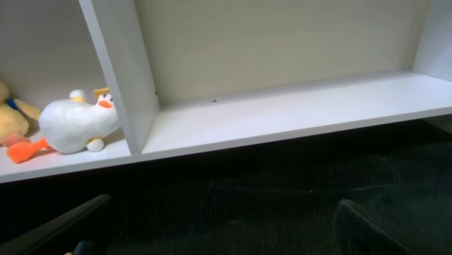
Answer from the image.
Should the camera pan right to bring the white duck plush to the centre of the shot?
no
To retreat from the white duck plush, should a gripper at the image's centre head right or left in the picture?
right
